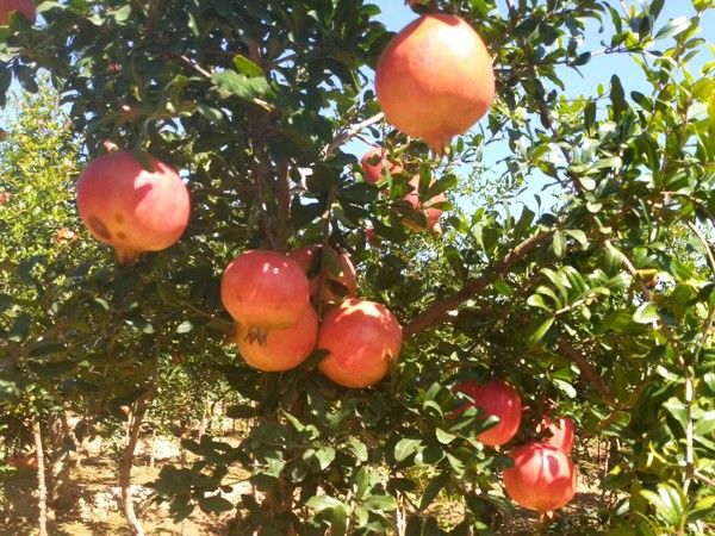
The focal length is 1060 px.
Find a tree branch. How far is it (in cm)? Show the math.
Position in the image: (471, 287)
Endpoints: (404, 335), (551, 232)
Span in the image = √((551 − 404)² + (335 − 232)²) = 179 px
Physical span ≈ 18.7 cm
Distance = focal length × physical span ÷ span in the image = 1060 × 18.7 ÷ 179 = 110.7 cm
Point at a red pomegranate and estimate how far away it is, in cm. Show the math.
Position in the image: (435, 79)
Endpoints: (430, 148), (445, 14)
Span in the image = √((445 − 430)² + (148 − 14)²) = 135 px
Physical span ≈ 11.0 cm
Distance = focal length × physical span ÷ span in the image = 1060 × 11.0 ÷ 135 = 86.4 cm
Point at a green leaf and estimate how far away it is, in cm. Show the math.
Position in the image: (241, 85)
Endpoints: (211, 78), (268, 92)
Span in the image = √((268 − 211)² + (92 − 78)²) = 59 px
Physical span ≈ 4.9 cm
Distance = focal length × physical span ÷ span in the image = 1060 × 4.9 ÷ 59 = 88.0 cm
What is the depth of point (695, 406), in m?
0.842
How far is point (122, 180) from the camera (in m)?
0.873
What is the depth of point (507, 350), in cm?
113.6
